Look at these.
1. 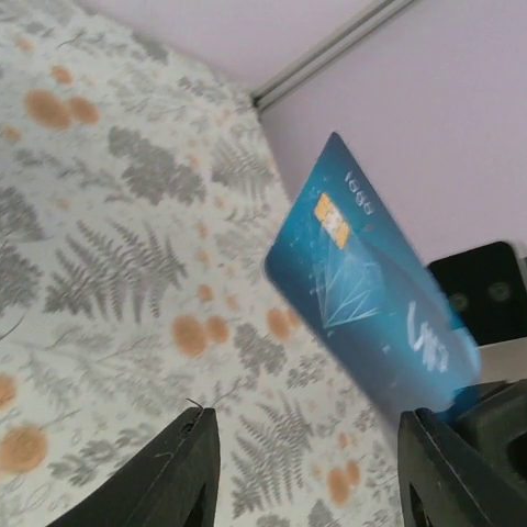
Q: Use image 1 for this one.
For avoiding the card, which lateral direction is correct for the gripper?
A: left
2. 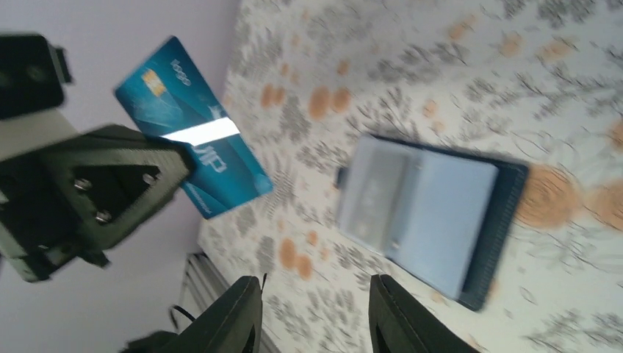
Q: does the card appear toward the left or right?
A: left
